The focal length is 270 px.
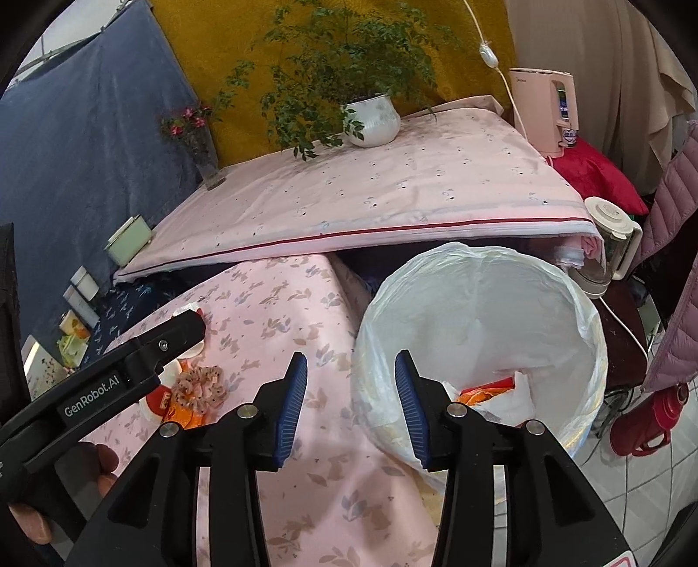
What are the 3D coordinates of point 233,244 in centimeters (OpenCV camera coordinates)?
(-22.4, -9.2, 47.6)

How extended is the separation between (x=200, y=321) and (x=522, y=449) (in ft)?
0.520

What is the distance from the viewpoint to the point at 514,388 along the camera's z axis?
321mm

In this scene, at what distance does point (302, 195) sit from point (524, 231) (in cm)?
42.8

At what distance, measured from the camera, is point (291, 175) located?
26.13 inches

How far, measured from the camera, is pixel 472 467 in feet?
0.173

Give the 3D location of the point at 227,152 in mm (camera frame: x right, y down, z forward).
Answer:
(-571, -654, 1043)

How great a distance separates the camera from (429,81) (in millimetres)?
517

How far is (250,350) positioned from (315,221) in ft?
0.720

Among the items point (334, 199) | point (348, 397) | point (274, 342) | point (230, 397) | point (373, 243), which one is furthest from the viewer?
point (334, 199)

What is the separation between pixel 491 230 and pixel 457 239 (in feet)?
0.161

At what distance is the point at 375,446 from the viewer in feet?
0.644

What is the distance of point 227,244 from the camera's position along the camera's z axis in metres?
0.481

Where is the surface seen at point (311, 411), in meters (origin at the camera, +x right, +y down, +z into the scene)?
(-0.037, 0.113, 0.238)

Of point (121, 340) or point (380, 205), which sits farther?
point (121, 340)

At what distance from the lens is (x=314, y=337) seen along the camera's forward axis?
299 millimetres

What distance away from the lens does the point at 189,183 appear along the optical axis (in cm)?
107.1

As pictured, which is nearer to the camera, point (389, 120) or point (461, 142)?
point (461, 142)

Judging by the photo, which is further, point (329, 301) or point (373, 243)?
point (373, 243)

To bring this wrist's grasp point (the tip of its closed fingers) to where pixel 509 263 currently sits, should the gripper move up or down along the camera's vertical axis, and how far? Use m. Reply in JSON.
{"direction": "up", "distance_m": 0.071}

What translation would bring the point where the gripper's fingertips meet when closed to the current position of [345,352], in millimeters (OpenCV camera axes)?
(-6, 25, 147)

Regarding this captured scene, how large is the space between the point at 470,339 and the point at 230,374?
33.8 cm

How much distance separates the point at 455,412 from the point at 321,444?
17.7 cm

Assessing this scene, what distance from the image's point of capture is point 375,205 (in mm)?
404

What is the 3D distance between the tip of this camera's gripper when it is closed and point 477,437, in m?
0.075

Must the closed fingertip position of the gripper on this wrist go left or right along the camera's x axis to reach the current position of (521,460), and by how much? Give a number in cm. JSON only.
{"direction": "right", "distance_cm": 4.8}

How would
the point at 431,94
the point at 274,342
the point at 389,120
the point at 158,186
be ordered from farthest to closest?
the point at 158,186, the point at 431,94, the point at 389,120, the point at 274,342
